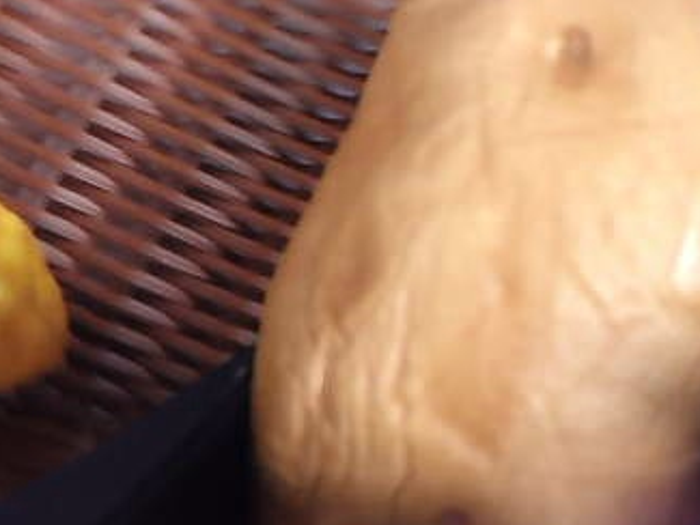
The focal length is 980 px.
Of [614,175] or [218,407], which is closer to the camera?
[614,175]

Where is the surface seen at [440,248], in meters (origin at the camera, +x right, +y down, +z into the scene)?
(0.008, -0.001, 0.085)

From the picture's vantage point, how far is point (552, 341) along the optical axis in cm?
8.2

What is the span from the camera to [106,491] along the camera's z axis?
9.5 cm

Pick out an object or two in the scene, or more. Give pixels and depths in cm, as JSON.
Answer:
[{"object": "large orange-brown potato", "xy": [541, 300], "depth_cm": 8.2}]

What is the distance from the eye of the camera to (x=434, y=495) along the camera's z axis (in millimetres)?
87

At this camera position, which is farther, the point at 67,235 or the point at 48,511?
the point at 67,235

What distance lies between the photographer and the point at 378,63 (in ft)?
0.34

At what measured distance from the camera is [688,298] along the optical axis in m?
0.08

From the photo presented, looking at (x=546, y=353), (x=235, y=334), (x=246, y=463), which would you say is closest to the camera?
(x=546, y=353)

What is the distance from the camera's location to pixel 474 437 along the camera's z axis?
3.32 inches

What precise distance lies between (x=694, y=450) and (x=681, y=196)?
2.4 cm

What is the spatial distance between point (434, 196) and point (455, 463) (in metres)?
0.02

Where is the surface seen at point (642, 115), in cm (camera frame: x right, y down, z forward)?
(2.6, -1.3, 8.5)

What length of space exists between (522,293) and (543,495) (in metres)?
0.02

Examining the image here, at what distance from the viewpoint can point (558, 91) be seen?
0.284 ft

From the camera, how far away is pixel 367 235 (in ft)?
0.29
